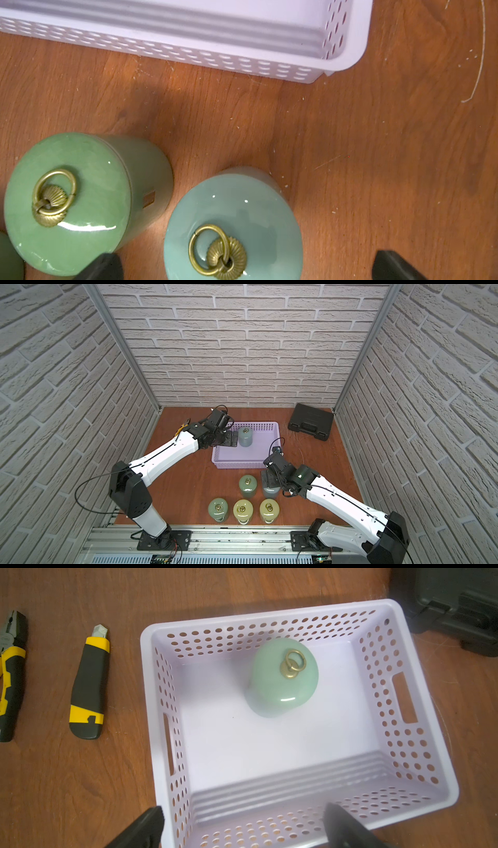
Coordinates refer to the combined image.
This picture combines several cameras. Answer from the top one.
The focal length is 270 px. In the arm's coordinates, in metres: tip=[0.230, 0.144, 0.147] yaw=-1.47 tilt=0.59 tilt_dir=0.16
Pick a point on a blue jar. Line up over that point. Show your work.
Blue jar: pixel (233, 250)
Where the gripper would land: (255, 231)
Error right in the picture ~ -0.011 m
Error up in the picture ~ -0.008 m
Picture right, in the arm's axes = (cos(yaw), sin(yaw)) = (cos(-1.47), sin(-1.47)) = (0.101, -0.995)
Picture up, in the arm's axes = (-sin(yaw), cos(yaw)) = (0.995, 0.101)
Move = error right * picture right + error up * picture up = -0.011 * (0.101, -0.995) + (-0.008) * (0.995, 0.101) = (-0.009, 0.010) m
Target = tip + move = (0.230, 0.144) + (-0.009, 0.010) = (0.221, 0.154) m
Distance to move = sqrt((-0.009)**2 + 0.010**2) = 0.013 m
Lined up before the move (within 0.02 m)? 0.013 < 0.02, so yes
